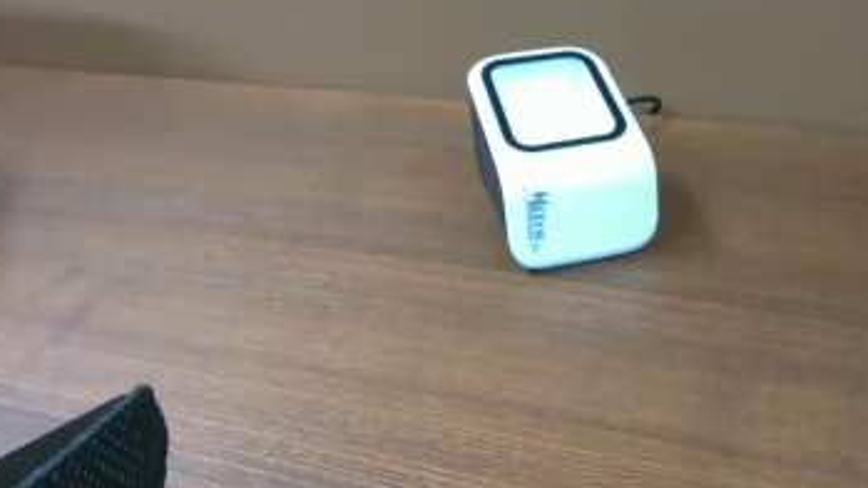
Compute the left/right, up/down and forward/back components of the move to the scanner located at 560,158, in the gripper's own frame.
right by 0.2 centimetres / down by 12.3 centimetres / forward by 33.0 centimetres

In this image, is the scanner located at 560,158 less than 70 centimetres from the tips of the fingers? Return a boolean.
true

